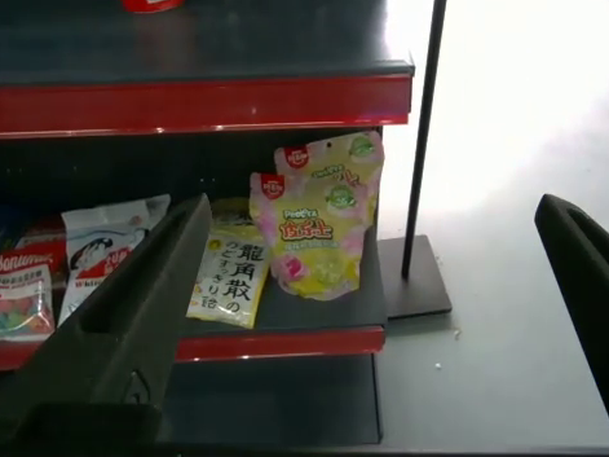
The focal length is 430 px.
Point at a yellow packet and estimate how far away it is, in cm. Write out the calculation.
Position in the image: (307, 210)
Opposite edges: (263, 235), (362, 241)
Span in the image = sqrt((362 - 263)^2 + (241 - 235)^2) = 99 px
Actual span: about 14.8 cm
Depth = focal length * actual span / span in the image = 430 * 14.8 / 99 = 64.3 cm
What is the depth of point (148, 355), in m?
0.084
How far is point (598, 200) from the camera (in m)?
1.551
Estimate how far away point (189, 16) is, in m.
0.443
